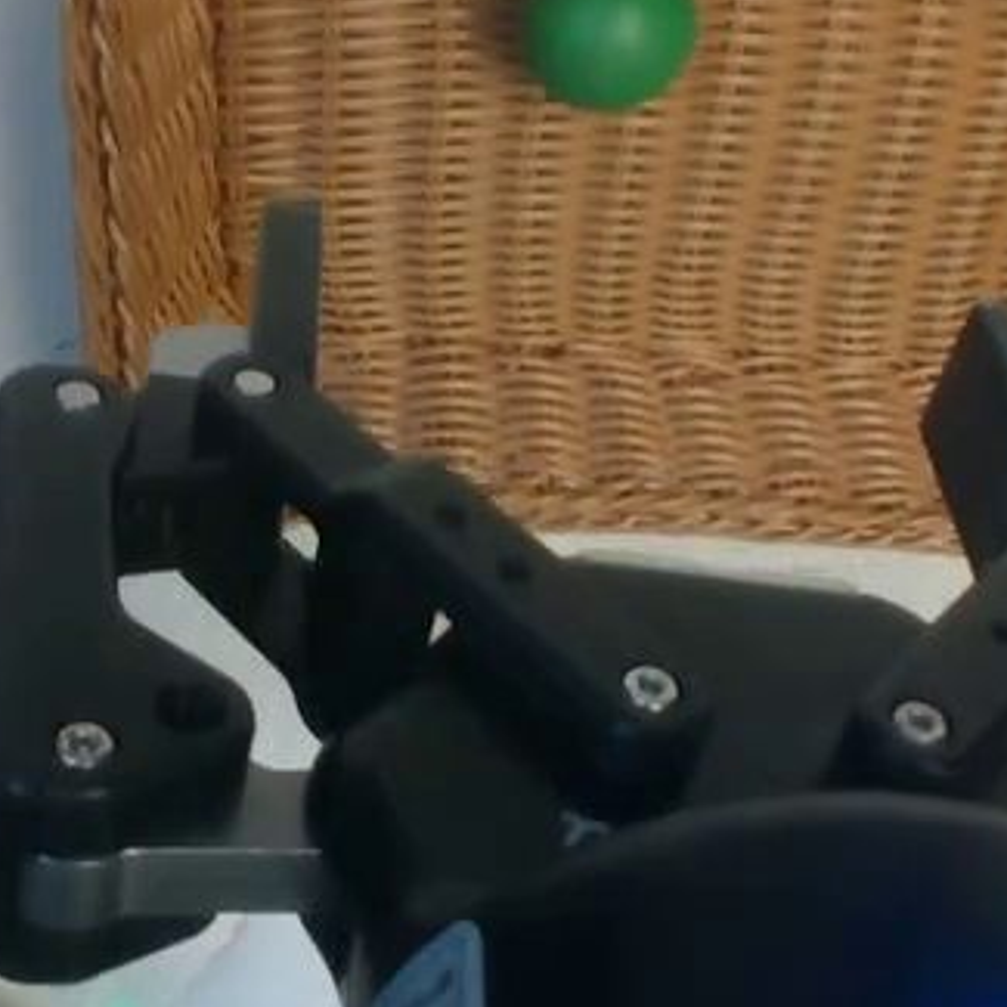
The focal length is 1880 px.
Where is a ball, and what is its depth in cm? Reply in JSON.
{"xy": [615, 13], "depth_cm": 44.8}
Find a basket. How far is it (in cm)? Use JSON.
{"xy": [677, 314], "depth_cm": 54.9}
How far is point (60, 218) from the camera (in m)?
0.538
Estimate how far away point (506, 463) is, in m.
0.537
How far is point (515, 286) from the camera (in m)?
0.540
